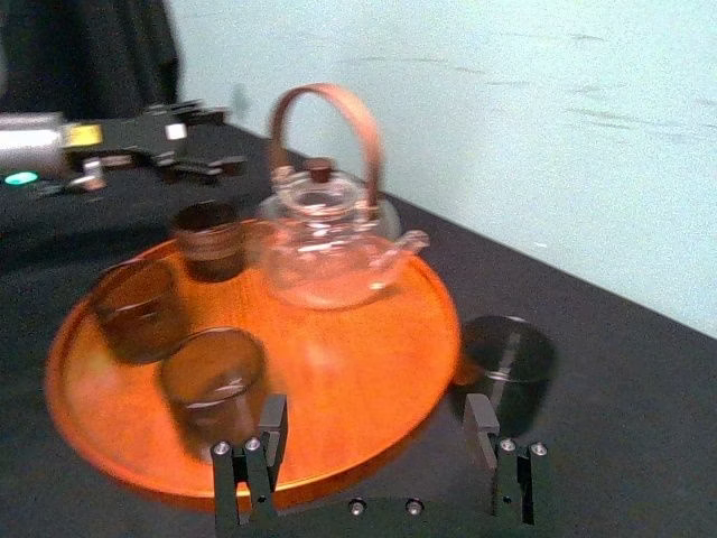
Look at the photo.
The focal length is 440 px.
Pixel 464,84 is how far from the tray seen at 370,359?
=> Approximately 33.1 cm
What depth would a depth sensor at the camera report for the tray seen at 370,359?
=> Approximately 35.9 cm
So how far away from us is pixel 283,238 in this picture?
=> Approximately 38.7 cm
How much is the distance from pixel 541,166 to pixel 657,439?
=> Approximately 27.9 cm
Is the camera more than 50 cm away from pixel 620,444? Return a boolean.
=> False
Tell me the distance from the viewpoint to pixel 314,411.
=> Approximately 31.5 cm
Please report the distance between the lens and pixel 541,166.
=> Approximately 46.1 cm
